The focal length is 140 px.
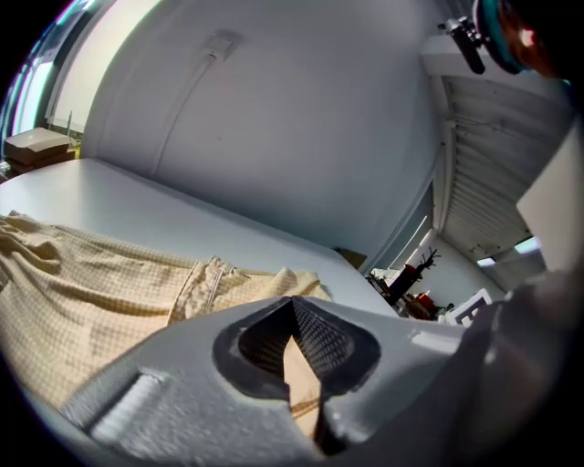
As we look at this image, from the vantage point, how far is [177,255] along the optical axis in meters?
0.189

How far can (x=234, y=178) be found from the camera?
1.520 feet

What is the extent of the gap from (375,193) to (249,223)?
0.865 meters

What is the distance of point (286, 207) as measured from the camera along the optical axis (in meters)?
0.618

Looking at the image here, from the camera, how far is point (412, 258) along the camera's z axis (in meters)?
3.632

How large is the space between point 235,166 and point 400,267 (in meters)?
4.728

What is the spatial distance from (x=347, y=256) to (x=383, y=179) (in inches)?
25.99

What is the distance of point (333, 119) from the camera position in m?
0.488

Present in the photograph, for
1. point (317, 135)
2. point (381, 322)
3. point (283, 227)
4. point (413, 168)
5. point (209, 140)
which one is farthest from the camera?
point (413, 168)

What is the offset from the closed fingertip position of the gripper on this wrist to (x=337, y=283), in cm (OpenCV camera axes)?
(13.5, 11.1, 29.5)

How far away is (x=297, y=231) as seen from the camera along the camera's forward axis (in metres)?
0.724

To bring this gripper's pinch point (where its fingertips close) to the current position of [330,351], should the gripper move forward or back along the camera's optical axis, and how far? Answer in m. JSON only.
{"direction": "back", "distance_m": 0.052}

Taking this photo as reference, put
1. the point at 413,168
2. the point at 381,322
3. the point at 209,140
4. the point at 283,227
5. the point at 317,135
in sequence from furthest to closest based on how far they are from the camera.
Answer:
the point at 413,168 > the point at 283,227 > the point at 317,135 > the point at 209,140 > the point at 381,322

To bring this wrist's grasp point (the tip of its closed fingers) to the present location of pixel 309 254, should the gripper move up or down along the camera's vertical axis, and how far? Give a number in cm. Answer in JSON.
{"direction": "down", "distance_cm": 3.5}

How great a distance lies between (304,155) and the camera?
530 millimetres

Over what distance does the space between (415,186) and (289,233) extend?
4.744ft

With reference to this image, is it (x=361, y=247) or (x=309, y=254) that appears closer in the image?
(x=309, y=254)

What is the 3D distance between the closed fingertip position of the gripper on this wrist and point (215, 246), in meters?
0.230

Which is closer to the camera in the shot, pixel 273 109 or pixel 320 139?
pixel 273 109

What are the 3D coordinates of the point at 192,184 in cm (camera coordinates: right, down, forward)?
(-34.9, -16.2, 40.9)

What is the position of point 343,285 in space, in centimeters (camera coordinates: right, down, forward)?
(16.7, 17.8, 41.0)

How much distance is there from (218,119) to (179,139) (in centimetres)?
14.4

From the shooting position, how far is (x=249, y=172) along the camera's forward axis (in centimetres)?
47.8

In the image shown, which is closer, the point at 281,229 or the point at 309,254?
the point at 309,254

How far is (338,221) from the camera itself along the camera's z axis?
2.719 ft

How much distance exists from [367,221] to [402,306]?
14.897ft

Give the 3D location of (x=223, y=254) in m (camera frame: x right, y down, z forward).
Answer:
(-0.138, 0.049, 0.259)
